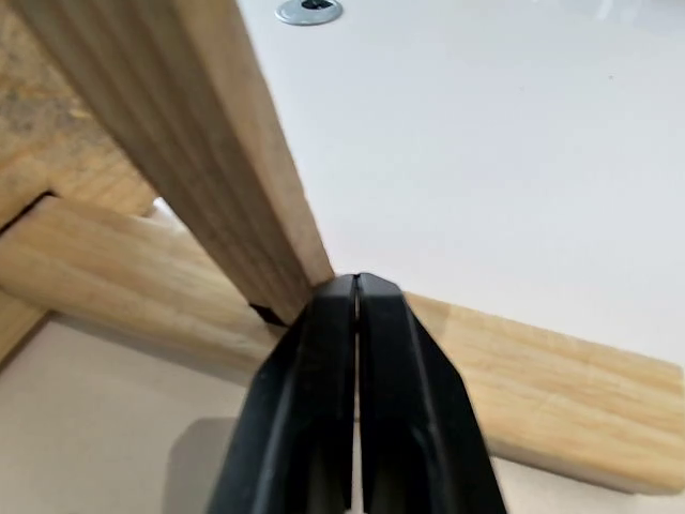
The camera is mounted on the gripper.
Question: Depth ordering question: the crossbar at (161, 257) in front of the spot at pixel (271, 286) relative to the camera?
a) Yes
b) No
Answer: b

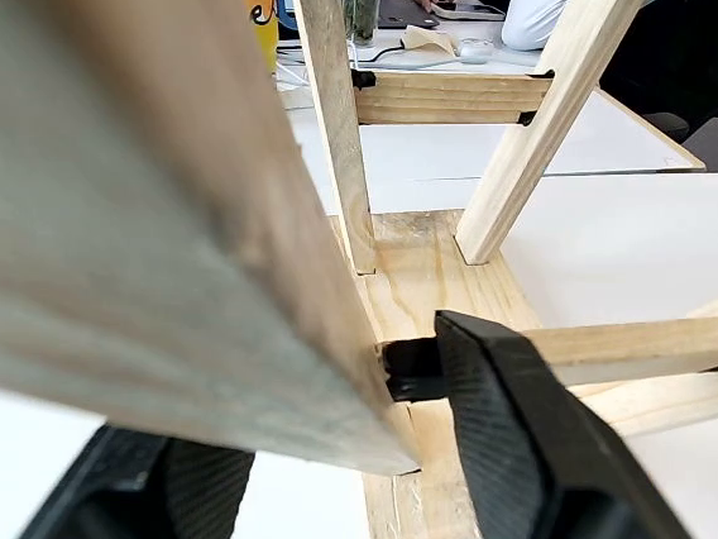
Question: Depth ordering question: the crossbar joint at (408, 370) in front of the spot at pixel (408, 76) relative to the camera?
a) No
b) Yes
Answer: b

